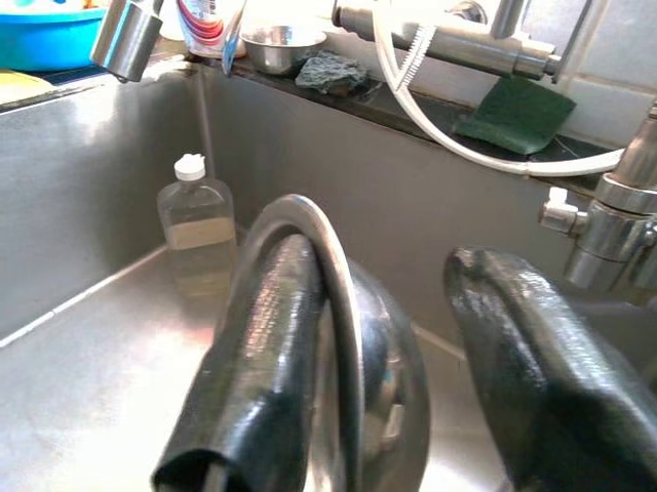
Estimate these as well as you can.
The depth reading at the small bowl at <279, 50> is 40.2 centimetres.
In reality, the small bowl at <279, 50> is 7.0 centimetres wide.
